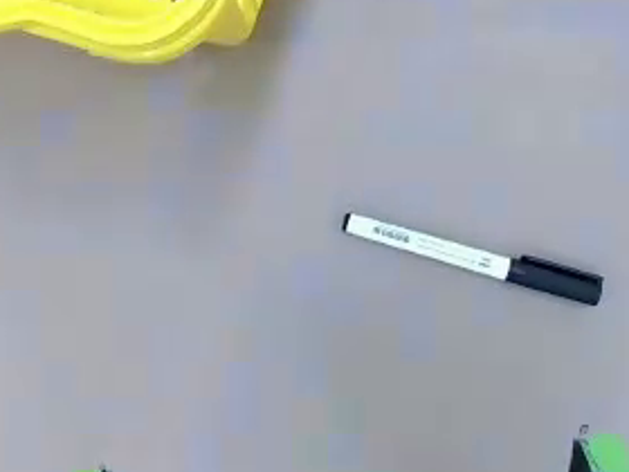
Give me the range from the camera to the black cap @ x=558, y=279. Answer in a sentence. The black cap @ x=558, y=279 appears at a camera distance of 40.3 centimetres.
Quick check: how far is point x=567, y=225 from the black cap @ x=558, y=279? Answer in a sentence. Going straight from point x=567, y=225 to the black cap @ x=558, y=279 covers 3.0 centimetres.
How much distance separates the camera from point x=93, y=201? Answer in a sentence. As far as I can tell, point x=93, y=201 is 43.8 centimetres from the camera.
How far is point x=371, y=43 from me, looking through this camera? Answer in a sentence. Looking through the camera, point x=371, y=43 is about 41.9 centimetres away.
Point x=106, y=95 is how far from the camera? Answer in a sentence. From the lens, point x=106, y=95 is about 43.5 centimetres away.
